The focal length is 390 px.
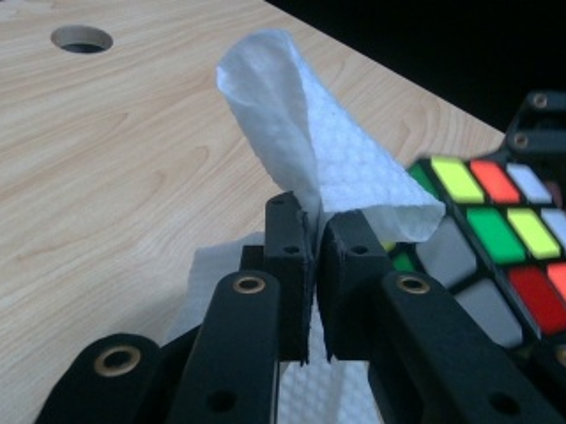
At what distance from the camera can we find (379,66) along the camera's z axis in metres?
0.449

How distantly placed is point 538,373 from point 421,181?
0.066 m

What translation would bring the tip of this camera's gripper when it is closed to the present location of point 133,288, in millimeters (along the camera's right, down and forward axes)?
(-84, 32, 83)

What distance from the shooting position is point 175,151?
0.271 meters

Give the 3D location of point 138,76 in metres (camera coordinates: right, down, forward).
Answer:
(-0.121, -0.113, 0.317)

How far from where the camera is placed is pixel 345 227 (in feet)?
0.291

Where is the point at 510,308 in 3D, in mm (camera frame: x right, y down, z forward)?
(58, 25, 99)

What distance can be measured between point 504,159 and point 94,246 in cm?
19.9

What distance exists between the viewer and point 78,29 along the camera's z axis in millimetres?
344

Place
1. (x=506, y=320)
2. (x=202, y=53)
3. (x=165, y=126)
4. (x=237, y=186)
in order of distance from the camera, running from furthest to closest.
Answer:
(x=202, y=53), (x=165, y=126), (x=237, y=186), (x=506, y=320)

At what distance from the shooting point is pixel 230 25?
419 mm

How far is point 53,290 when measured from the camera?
7.30 inches

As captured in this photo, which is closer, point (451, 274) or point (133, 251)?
point (451, 274)

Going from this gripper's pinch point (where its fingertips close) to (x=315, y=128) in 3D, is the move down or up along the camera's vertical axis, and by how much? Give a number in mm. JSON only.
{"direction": "up", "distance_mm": 29}

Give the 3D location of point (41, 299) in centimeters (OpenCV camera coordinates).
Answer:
(-11.7, 4.2, 18.1)

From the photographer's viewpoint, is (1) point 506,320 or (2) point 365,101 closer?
(1) point 506,320

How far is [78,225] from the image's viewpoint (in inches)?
8.36

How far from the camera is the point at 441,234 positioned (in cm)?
9.9

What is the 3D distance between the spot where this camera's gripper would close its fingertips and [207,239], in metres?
0.127

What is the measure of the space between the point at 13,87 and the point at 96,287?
0.592 ft

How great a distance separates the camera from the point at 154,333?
0.608ft

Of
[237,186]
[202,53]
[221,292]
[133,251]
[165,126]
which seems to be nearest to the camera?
[221,292]

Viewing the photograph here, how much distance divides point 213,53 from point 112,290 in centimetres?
26.4

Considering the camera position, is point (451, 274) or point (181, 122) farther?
point (181, 122)

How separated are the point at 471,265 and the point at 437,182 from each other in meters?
0.026

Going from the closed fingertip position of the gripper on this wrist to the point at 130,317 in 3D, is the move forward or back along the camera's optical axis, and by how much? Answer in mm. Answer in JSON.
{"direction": "forward", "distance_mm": 73}

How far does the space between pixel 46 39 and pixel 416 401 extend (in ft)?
1.253
